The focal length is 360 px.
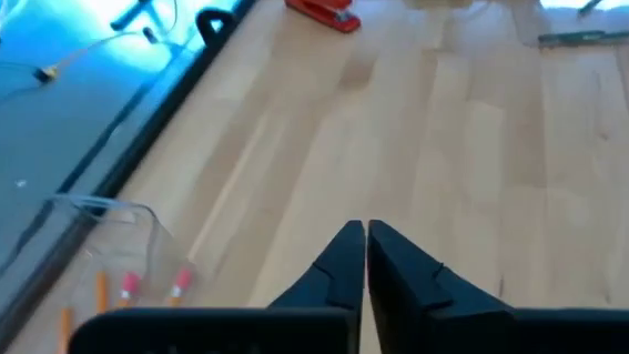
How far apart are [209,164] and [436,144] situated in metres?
0.304

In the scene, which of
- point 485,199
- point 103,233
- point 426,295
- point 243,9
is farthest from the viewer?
point 243,9

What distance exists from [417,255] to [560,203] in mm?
376

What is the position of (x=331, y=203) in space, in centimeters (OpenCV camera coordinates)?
(2.0, 3.1, 42.5)

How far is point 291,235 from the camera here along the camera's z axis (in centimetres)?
41.0

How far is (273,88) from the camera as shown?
1.887ft

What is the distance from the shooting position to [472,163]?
0.419 metres

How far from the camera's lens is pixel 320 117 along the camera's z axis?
20.27 inches

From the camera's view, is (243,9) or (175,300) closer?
(175,300)

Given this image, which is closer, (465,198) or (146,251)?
(465,198)

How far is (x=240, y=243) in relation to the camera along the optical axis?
0.417 meters

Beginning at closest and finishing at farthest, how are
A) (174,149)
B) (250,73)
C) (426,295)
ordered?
(426,295) → (174,149) → (250,73)

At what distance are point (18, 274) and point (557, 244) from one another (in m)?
0.595

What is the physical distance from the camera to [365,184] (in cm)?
43.2

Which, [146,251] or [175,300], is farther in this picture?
[146,251]

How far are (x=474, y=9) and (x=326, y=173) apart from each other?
1.347 ft

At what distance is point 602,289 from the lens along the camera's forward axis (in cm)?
31.2

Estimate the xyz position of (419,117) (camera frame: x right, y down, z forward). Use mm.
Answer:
(142, -81, 478)

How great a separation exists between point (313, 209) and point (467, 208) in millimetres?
174

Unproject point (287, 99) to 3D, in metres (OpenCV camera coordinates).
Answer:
(-0.040, -0.118, 0.552)

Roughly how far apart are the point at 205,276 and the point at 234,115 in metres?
0.253

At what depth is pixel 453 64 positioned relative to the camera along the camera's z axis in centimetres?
52.8

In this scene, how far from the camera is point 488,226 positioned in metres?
0.369
